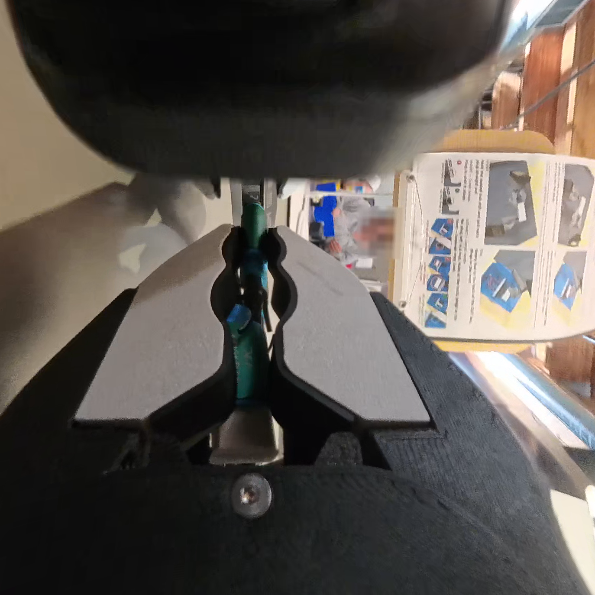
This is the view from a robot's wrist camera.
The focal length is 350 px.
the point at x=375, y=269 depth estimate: 1938 mm
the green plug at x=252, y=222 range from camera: 126 mm
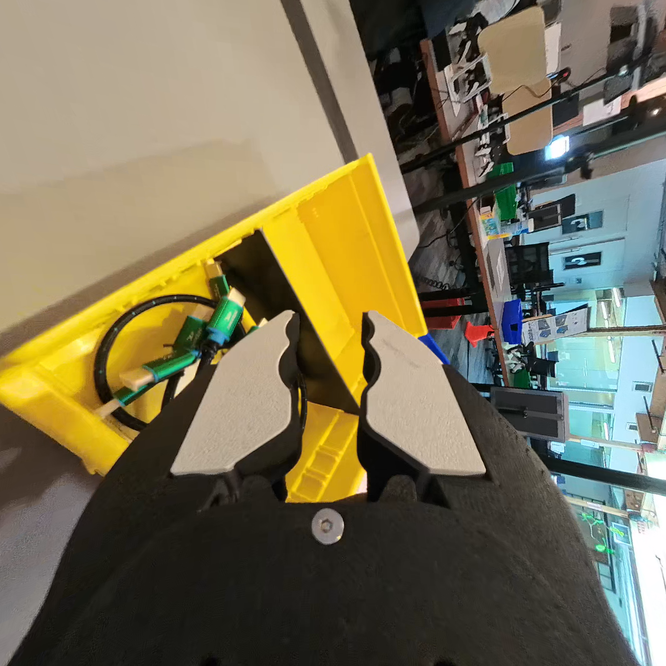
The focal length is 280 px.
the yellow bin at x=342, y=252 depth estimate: 331 mm
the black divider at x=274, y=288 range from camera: 220 mm
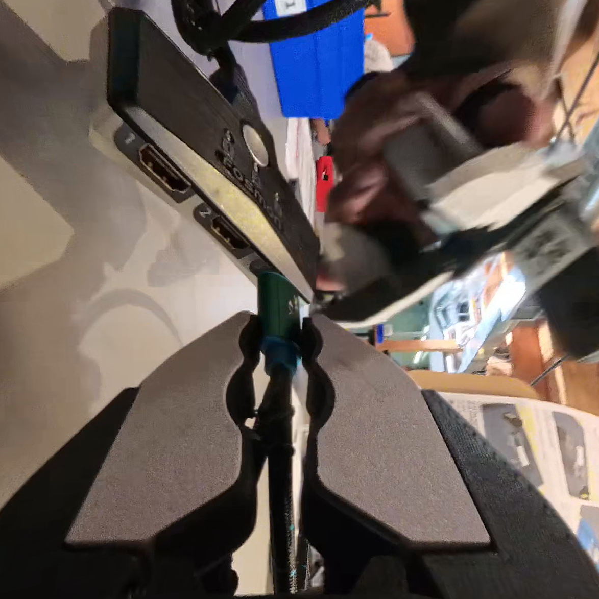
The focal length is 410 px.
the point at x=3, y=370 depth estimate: 112 mm
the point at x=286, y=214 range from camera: 145 mm
